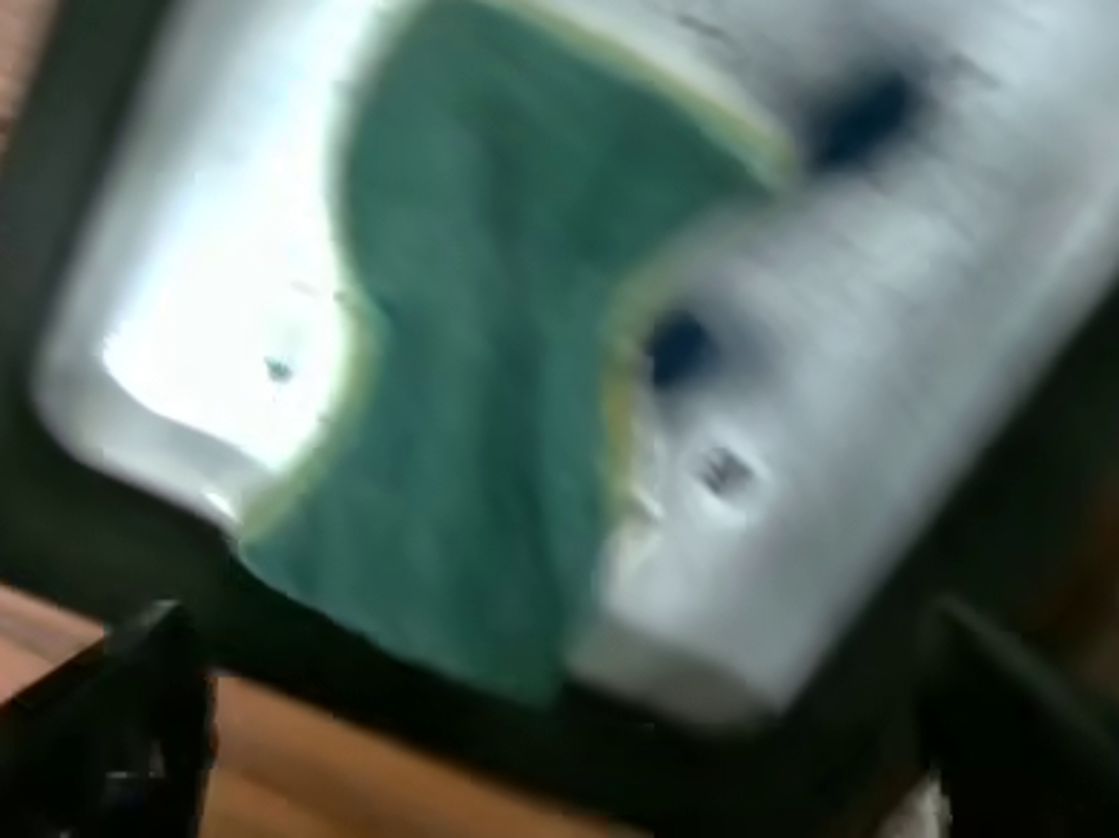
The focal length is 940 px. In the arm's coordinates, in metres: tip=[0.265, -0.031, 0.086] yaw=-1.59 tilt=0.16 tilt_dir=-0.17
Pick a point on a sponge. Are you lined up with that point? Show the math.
Sponge: at (492, 351)
Spot straight below the gripper: (550, 404)
Gap right in the image ≈ -0.009 m
Gap up in the image ≈ 0.010 m
Image right, in the arm's axes = (cos(yaw), sin(yaw)) = (cos(-1.59), sin(-1.59)) = (-0.019, -1.000)
Image up, in the arm's axes = (-sin(yaw), cos(yaw)) = (1.000, -0.019)
Move = gap right · image right + gap up · image up = -0.009 · (-0.019, -1.000) + 0.010 · (1.000, -0.019) = (0.010, 0.009) m
New position = tip + move = (0.265, -0.031) + (0.010, 0.009) = (0.275, -0.022) m
Length of the move = √(0.010² + 0.009²) = 0.013 m
Lined up (within 0.02 m)? 0.013 < 0.02, so yes
